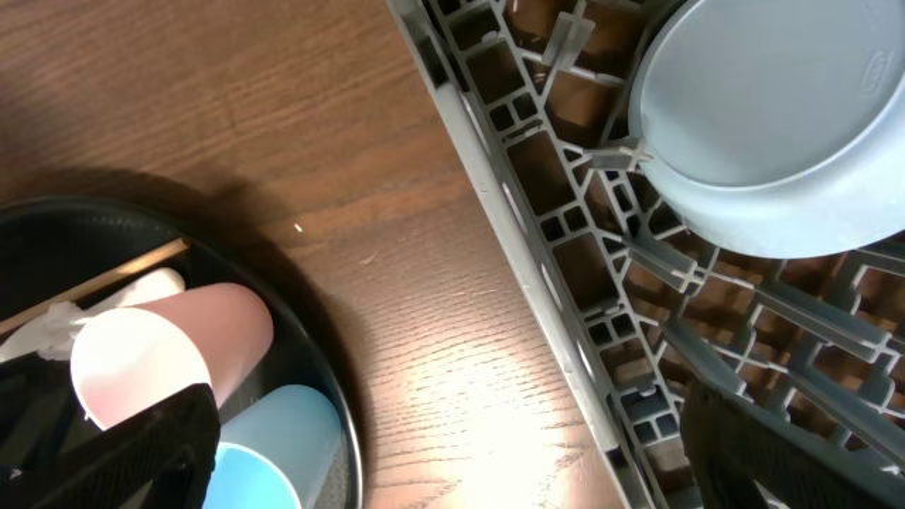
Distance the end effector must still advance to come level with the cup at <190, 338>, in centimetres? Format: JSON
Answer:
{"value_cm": 10.6}
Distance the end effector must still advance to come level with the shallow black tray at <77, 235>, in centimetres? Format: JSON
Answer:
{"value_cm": 20.9}
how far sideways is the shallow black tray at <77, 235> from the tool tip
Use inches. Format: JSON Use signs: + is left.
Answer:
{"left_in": 9.9}
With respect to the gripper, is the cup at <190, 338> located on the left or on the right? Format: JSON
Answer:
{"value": "left"}
